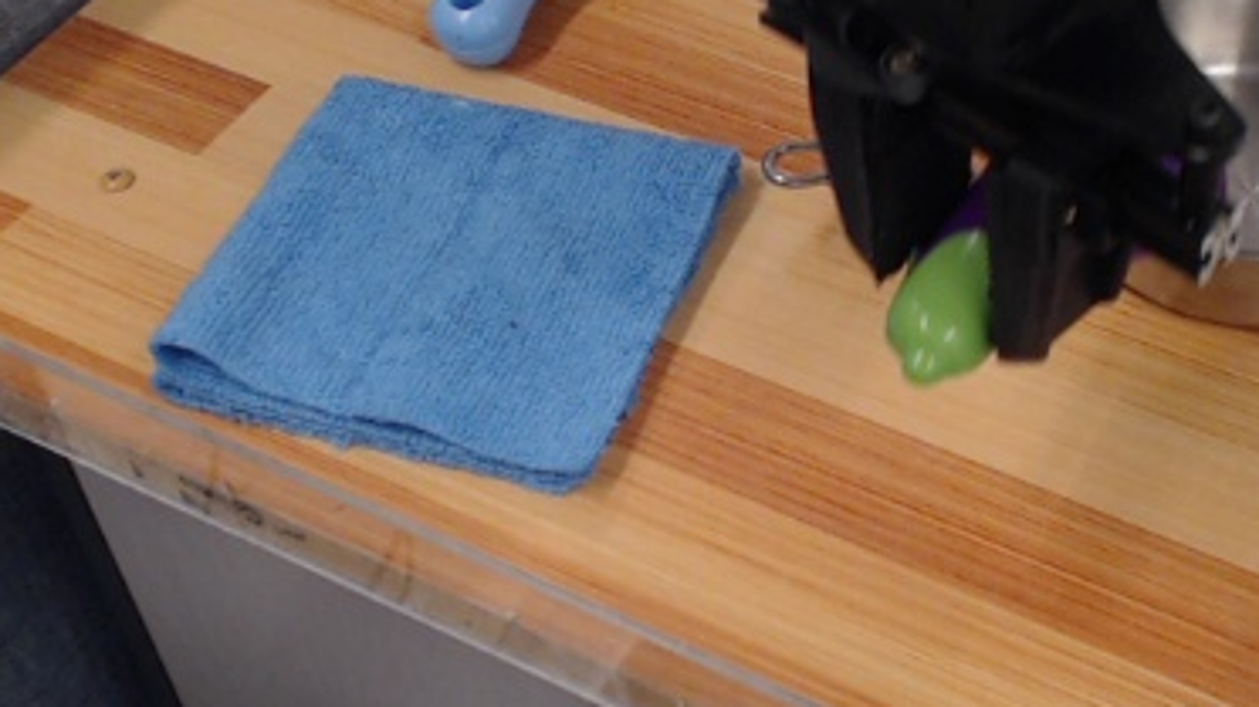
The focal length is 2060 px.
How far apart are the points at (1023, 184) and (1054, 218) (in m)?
0.007
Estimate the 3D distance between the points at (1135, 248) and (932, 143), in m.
0.043
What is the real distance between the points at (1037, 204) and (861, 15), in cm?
4.9
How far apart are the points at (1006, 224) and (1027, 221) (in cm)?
0.6
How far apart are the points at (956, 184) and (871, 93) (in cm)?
4.2
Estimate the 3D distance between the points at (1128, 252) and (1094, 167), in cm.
3.9
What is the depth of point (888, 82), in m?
0.357
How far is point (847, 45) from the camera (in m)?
0.353
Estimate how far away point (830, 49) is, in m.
0.353
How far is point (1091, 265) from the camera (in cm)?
36.4
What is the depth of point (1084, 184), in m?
0.328
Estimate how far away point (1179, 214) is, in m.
0.323
